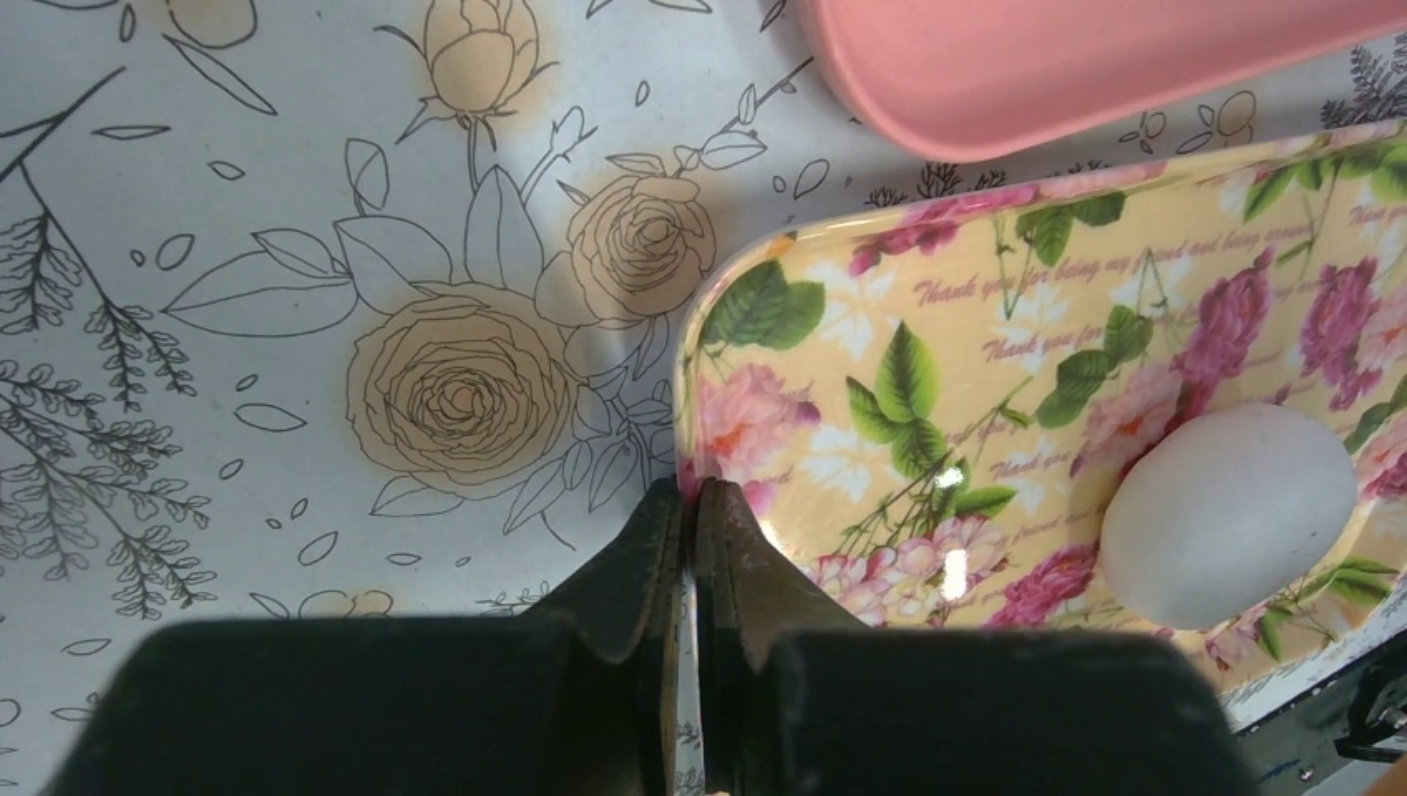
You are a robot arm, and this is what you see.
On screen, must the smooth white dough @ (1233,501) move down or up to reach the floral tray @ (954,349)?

up

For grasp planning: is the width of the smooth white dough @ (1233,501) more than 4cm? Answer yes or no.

Yes.

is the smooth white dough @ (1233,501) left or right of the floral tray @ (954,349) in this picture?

right

